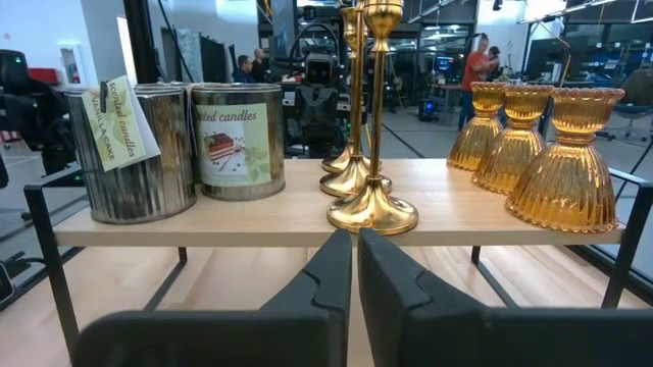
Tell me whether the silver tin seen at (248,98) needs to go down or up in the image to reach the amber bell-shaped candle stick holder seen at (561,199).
down
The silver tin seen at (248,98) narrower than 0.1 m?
yes
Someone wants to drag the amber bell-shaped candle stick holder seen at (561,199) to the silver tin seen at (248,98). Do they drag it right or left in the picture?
left
